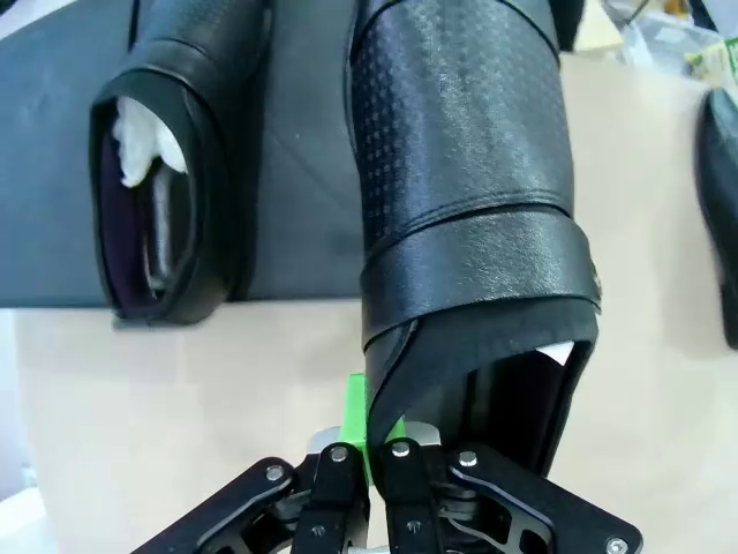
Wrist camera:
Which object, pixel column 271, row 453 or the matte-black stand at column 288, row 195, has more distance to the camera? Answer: pixel column 271, row 453
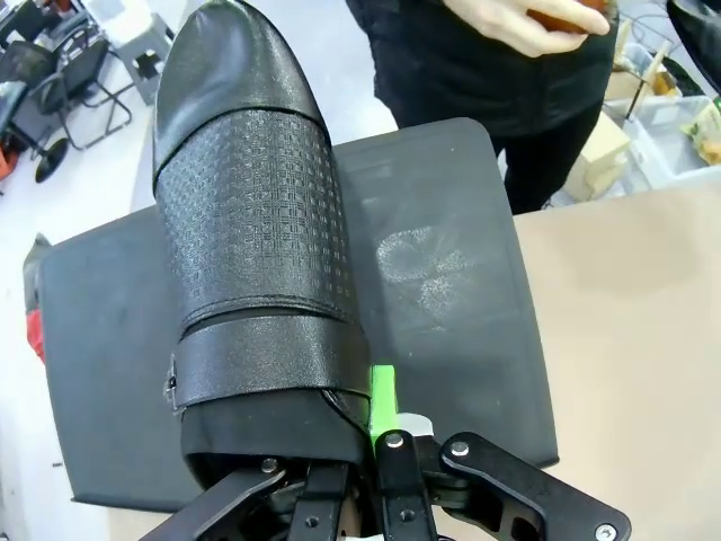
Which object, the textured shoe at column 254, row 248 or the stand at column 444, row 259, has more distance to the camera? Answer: stand
